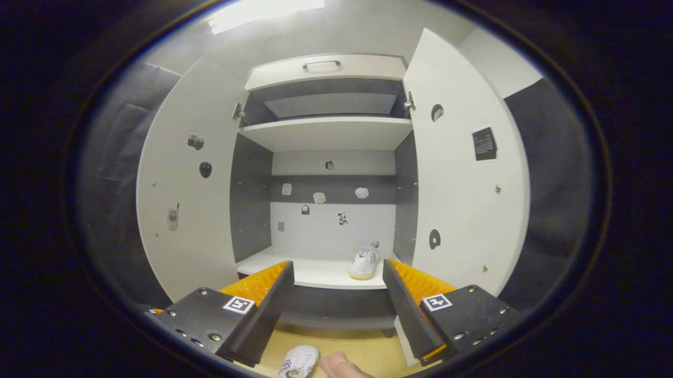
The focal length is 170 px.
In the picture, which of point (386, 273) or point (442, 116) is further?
point (442, 116)

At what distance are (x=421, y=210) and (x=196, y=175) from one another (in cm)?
48.4

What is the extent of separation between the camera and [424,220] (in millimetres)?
305

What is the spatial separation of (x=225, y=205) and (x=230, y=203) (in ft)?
0.132

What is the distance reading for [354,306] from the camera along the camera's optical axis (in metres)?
0.460

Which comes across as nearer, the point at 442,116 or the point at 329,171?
the point at 442,116

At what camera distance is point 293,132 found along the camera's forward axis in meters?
0.466

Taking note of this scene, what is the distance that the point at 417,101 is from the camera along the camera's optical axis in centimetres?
30.2

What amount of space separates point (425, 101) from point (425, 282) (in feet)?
1.161

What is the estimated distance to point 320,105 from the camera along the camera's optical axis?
0.567 metres

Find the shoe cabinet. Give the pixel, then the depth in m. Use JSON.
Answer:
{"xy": [326, 131], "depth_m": 0.471}

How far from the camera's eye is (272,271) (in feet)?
0.389

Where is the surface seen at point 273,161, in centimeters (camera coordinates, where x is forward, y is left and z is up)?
(68.1, 27.4, 15.3)

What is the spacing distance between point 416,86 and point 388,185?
1.404 feet

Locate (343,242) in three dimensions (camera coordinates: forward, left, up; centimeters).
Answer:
(63.2, -2.5, -21.8)

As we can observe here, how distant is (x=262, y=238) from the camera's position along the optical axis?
1.930 feet

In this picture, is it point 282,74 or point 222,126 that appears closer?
point 222,126

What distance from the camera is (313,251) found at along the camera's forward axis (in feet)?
2.030
